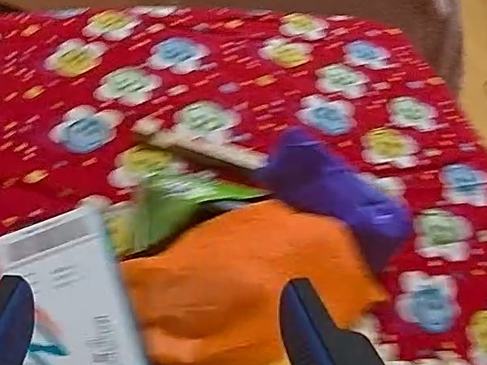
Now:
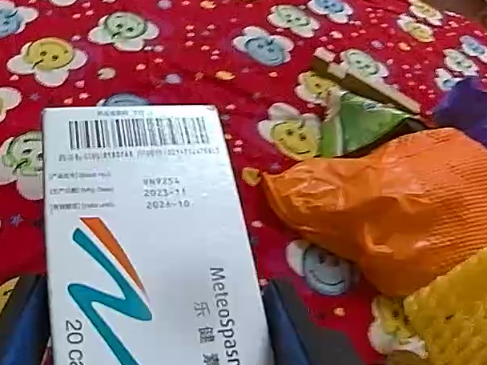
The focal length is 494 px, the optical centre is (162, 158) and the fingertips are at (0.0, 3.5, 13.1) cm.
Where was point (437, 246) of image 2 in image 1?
[230, 353]
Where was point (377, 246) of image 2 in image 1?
[168, 356]
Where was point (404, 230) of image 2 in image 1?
[195, 337]
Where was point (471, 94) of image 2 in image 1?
[296, 153]
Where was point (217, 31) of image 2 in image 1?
[38, 123]
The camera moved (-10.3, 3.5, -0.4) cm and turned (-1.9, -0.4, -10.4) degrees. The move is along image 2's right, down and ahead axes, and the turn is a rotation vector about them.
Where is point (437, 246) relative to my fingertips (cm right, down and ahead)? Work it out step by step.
Match in image 1: (230, 353)
Lens distortion: too large to triangulate
Estimated depth: about 18.4 cm
Right of the camera: about 11.7 cm
Down from the camera: about 3.8 cm
From the fingertips = (right, down, depth) - fingertips = (11.7, 3.8, 18.4) - (0.0, 3.5, 13.1) = (11.7, 0.3, 5.3) cm
Would the fingertips close on that exact spot? no
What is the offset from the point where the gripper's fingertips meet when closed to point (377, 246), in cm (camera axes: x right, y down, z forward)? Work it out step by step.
Match in image 1: (168, 356)
Lens distortion: too large to triangulate
Estimated depth: about 18.9 cm
Right of the camera: about 8.9 cm
Down from the camera: about 3.7 cm
From the fingertips = (right, down, depth) - fingertips = (8.9, 3.7, 18.9) - (0.0, 3.5, 13.1) = (8.9, 0.2, 5.8) cm
Would the fingertips close on that exact spot? no
